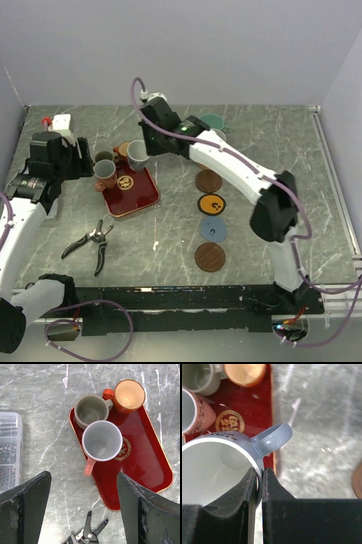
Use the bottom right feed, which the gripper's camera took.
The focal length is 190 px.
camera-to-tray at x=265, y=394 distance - 13.5 inches
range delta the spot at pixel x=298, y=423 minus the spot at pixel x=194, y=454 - 7.4 inches
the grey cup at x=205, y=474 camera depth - 7.0 inches
